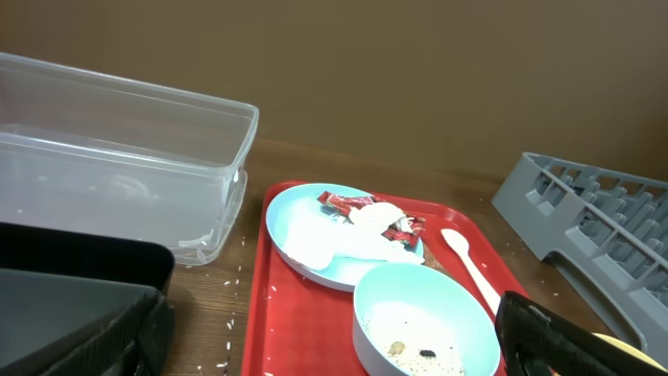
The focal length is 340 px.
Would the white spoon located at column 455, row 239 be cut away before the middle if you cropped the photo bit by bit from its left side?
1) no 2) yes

1) no

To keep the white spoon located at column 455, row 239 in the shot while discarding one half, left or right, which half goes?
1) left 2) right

1) left

